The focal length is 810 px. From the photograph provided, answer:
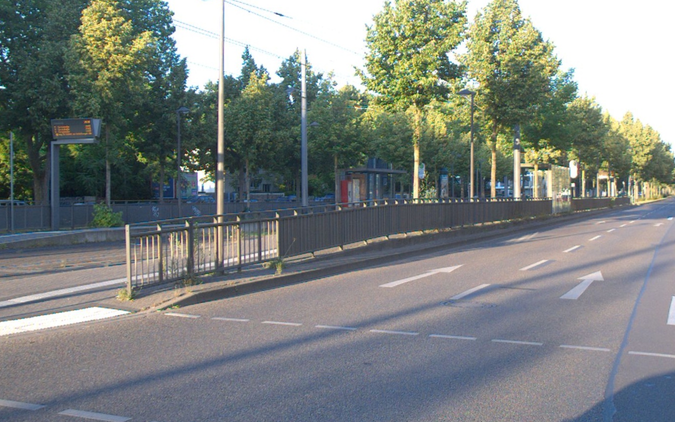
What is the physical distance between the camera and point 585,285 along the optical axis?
13.9 m

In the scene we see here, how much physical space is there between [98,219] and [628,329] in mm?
22066

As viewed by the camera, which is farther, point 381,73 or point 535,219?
point 535,219

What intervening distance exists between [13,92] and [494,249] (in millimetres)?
30341

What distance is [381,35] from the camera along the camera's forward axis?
23.2 meters

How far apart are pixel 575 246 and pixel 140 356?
19053 millimetres

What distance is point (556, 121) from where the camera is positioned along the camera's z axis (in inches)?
1594

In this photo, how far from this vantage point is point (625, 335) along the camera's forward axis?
906 cm

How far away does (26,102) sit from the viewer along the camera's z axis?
40.6 metres

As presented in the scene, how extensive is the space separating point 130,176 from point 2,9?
35.2 metres

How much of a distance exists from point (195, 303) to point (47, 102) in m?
32.3

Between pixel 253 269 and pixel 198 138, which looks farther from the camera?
pixel 198 138

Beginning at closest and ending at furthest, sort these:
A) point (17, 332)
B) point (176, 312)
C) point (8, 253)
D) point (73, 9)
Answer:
point (17, 332) → point (176, 312) → point (8, 253) → point (73, 9)

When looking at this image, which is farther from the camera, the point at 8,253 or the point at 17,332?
the point at 8,253

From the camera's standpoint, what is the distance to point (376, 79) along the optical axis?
2470 cm

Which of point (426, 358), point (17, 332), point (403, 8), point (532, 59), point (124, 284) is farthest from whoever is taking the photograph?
point (532, 59)

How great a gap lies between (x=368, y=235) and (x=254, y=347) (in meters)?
10.9

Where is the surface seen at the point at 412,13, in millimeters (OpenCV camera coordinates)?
(2195, -5487, 23317)

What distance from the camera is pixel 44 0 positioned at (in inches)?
1943

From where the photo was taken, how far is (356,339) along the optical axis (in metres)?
8.71

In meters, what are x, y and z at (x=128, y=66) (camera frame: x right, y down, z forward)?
(-7.29, -4.80, 28.11)

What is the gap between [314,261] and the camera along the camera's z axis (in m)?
15.7

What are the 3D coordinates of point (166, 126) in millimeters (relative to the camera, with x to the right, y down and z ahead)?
(-10811, -5089, 51106)
